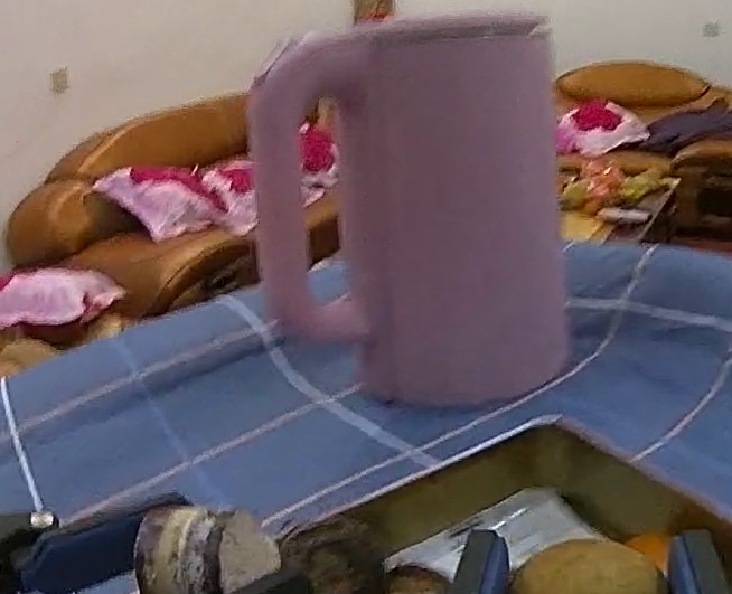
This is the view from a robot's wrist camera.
<question>Now determine: the surface at (664, 366) or the surface at (663, 145), which is farther from the camera?</question>
<answer>surface at (663, 145)</answer>
<question>Which is closest to the camera between the surface at (487, 351) and the surface at (702, 141)?</question>
<answer>surface at (487, 351)</answer>
<question>Between the surface at (313, 475) and the surface at (143, 24), which is further from where the shot was taken?</question>
<answer>surface at (143, 24)</answer>
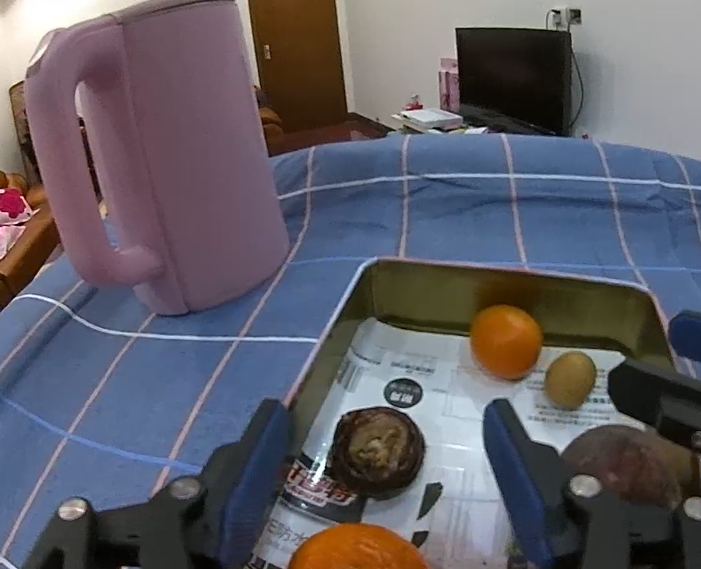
<question>Now determine: the surface at (431, 36) or the surface at (534, 200), which is farther from the camera?</question>
<answer>surface at (431, 36)</answer>
<question>Which is closest to the camera between the surface at (409, 407) and the surface at (642, 369)?</question>
<answer>surface at (642, 369)</answer>
<question>Between the surface at (631, 76) and the surface at (123, 111), which is further from where the shot was taken?</question>
<answer>surface at (631, 76)</answer>
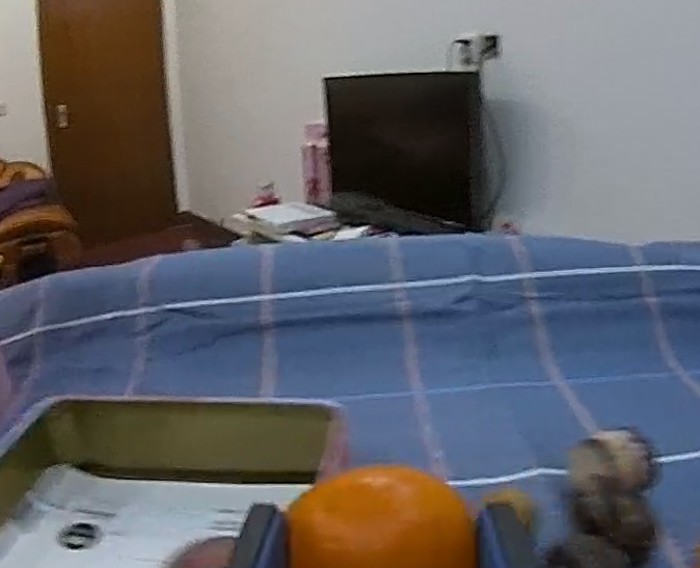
<question>Now determine: the surface at (198, 28) or the surface at (623, 104), which is farther from the camera?</question>
<answer>surface at (198, 28)</answer>
<question>Which is closest to the camera between the surface at (19, 240) and the surface at (691, 160)?</question>
<answer>surface at (691, 160)</answer>
<question>Between the surface at (292, 249) and the surface at (205, 420), which is further from where the shot was taken?</question>
<answer>surface at (292, 249)</answer>
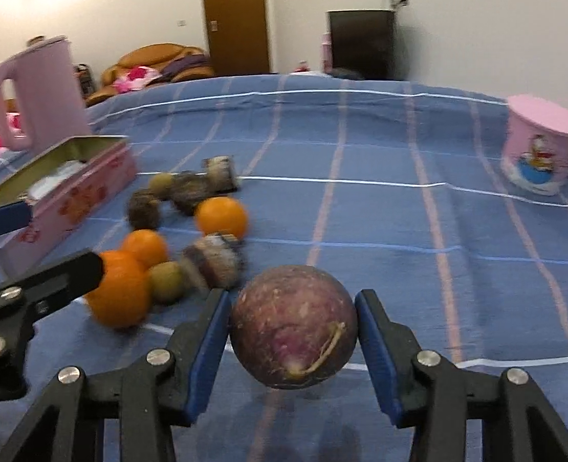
<question>Now determine: the surface at (206, 318) or the surface at (137, 15), which is farther from the camera?</question>
<answer>surface at (137, 15)</answer>
<question>Which is closest to the camera between the surface at (350, 378) and the surface at (423, 65)?</question>
<answer>surface at (350, 378)</answer>
<question>Between the surface at (95, 177) and the surface at (107, 444), which is further from where the shot was taken?</question>
<answer>surface at (95, 177)</answer>
